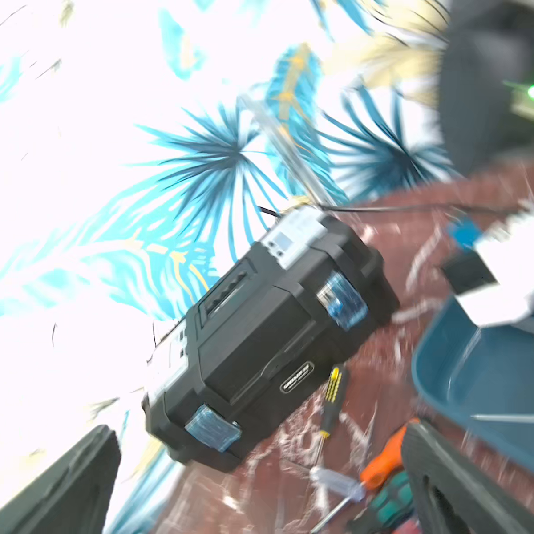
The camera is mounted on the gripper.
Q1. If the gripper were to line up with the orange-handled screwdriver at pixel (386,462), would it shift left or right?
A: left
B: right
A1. B

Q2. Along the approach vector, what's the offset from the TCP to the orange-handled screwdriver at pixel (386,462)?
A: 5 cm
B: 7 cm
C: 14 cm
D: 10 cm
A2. C

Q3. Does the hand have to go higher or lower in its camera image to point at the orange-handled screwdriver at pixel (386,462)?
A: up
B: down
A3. B

